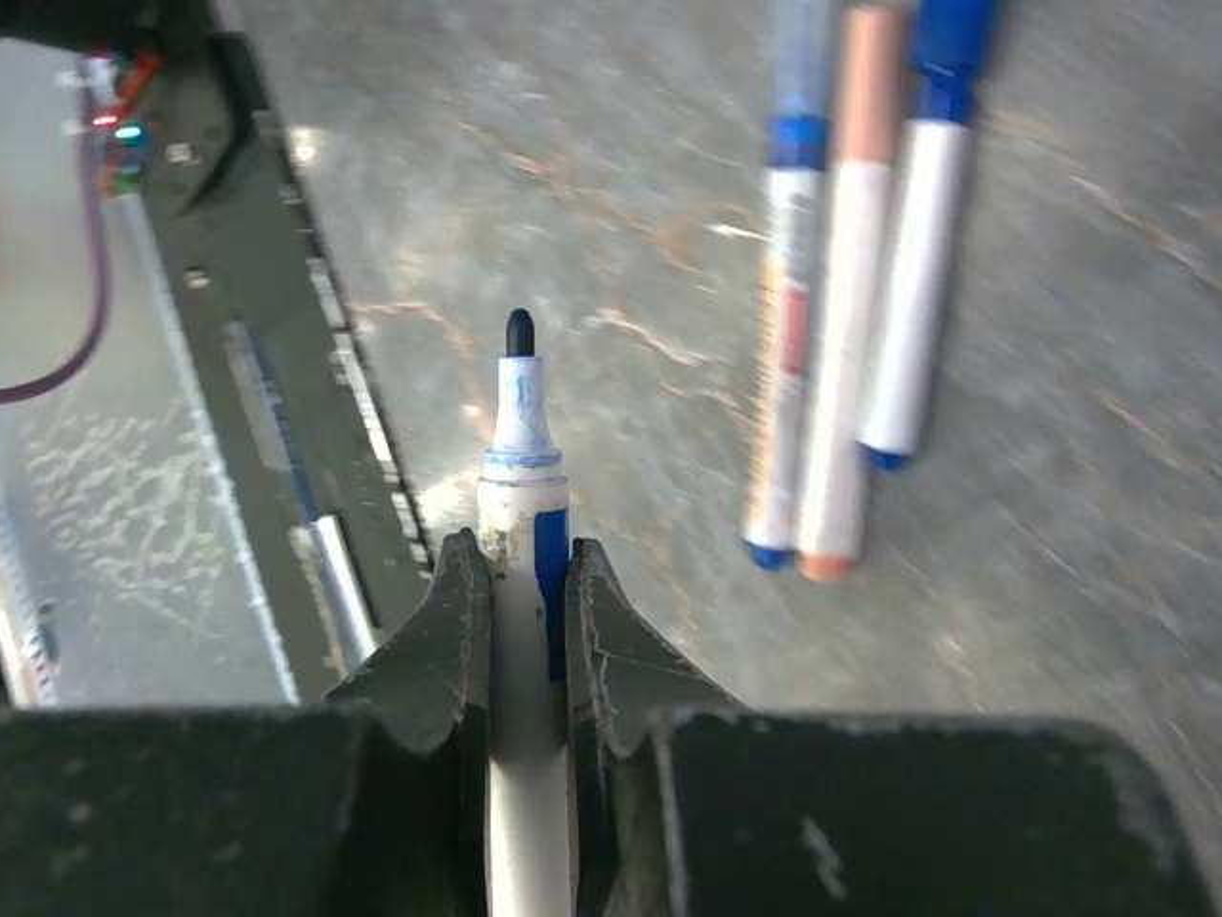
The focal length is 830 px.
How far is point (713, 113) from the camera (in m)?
0.203
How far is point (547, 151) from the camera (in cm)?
23.9
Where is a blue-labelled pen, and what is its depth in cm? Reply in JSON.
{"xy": [923, 214], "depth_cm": 16.6}
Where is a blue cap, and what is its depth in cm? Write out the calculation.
Position in the image: (957, 46)
Edge pixels: (911, 49), (982, 65)
Size in pixels = sqrt((982 - 911)**2 + (65 - 49)**2) = 73 px
Real size ~ 1.4 cm
Depth = focal length * real size / size in pixels = 830 * 1.4 / 73 = 15.9 cm
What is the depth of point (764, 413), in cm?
19.5
